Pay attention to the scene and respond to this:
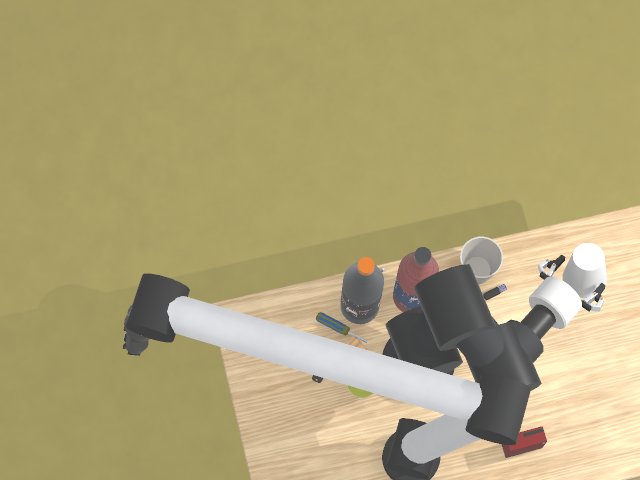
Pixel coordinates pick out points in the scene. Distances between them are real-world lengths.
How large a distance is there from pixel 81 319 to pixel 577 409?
1341mm

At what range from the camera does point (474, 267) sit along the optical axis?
3.873 metres

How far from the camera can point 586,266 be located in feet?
11.573

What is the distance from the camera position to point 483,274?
3869 mm

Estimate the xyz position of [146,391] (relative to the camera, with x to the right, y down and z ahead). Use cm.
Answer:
(-40.0, 34.9, 458.9)

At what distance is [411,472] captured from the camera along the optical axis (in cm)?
364.9

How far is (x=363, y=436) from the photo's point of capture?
378.3 cm

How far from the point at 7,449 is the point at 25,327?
0.943 ft

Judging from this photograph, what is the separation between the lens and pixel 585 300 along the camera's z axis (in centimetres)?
353.0

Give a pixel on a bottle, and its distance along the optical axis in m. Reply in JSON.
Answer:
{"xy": [361, 291], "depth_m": 3.641}

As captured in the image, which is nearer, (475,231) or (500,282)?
(500,282)

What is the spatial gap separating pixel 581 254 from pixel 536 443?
0.396m

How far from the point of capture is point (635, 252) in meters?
3.891

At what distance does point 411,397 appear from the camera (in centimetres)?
315.1

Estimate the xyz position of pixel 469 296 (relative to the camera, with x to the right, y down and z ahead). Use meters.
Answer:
(0.255, 0.096, 3.397)

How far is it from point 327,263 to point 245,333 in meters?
1.480

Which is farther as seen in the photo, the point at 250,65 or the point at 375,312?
the point at 250,65
